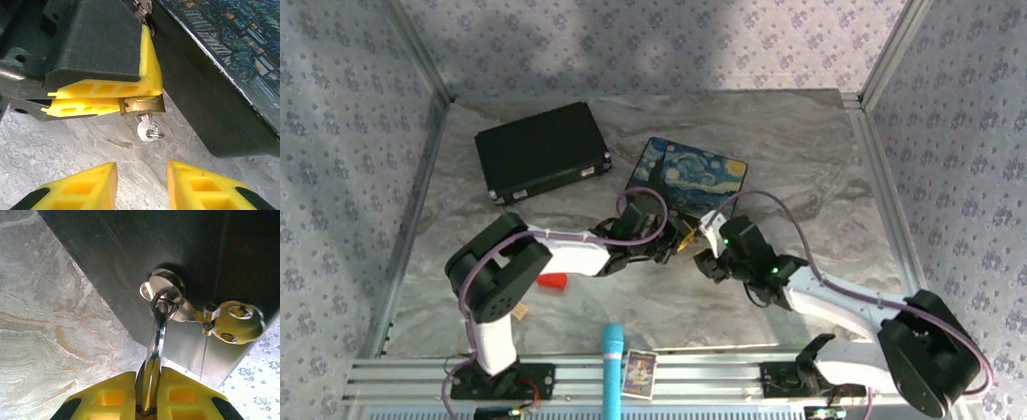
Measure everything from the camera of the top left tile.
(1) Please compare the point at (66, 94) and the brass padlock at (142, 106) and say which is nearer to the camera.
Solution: The point at (66, 94)
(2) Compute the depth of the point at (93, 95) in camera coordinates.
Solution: Roughly 0.081 meters
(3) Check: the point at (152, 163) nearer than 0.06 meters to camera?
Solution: No
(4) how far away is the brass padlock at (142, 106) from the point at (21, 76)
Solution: Roughly 0.063 meters
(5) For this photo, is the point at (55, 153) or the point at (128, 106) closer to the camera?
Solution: The point at (128, 106)
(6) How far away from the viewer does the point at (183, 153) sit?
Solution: Roughly 0.152 meters
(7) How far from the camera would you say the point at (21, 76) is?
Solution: Roughly 0.053 meters
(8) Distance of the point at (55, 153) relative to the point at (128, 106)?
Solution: Roughly 0.097 meters
